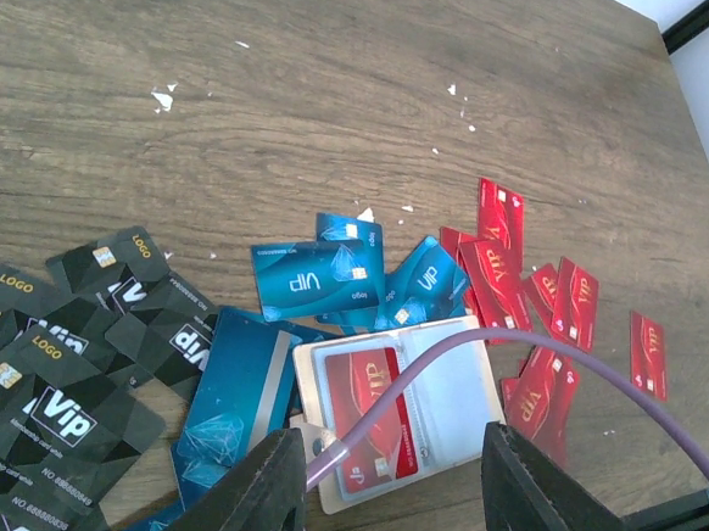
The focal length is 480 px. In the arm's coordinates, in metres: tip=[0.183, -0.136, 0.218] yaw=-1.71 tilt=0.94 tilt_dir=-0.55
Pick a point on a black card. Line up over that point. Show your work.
Black card: at (163, 334)
Spot straight below the gripper: (214, 471)
Gap right in the image ~ -0.039 m
Gap up in the image ~ 0.073 m
Image right, in the arm's axes = (cos(yaw), sin(yaw)) = (cos(-1.71), sin(-1.71)) = (-0.139, -0.990)
Image up, in the arm's axes = (-sin(yaw), cos(yaw)) = (0.990, -0.139)
Move = gap right * image right + gap up * image up = -0.039 * (-0.139, -0.990) + 0.073 * (0.990, -0.139) = (0.078, 0.028) m
Target = tip + move = (0.183, -0.136) + (0.078, 0.028) = (0.261, -0.108) m
Length of the move = sqrt(0.078**2 + 0.028**2) = 0.083 m
Lined up already (within 0.02 m)? 0.083 >= 0.02, so no
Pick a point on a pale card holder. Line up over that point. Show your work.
Pale card holder: at (456, 385)
Spot straight below the gripper: (214, 471)
Gap right in the image ~ 0.164 m
Gap up in the image ~ 0.060 m
Image right, in the arm's axes = (cos(yaw), sin(yaw)) = (cos(-1.71), sin(-1.71)) = (-0.139, -0.990)
Image up, in the arm's axes = (-sin(yaw), cos(yaw)) = (0.990, -0.139)
Move = gap right * image right + gap up * image up = 0.164 * (-0.139, -0.990) + 0.060 * (0.990, -0.139) = (0.037, -0.171) m
Target = tip + move = (0.183, -0.136) + (0.037, -0.171) = (0.220, -0.307) m
Length of the move = sqrt(0.037**2 + (-0.171)**2) = 0.175 m
Lined up already (within 0.02 m)? 0.175 >= 0.02, so no
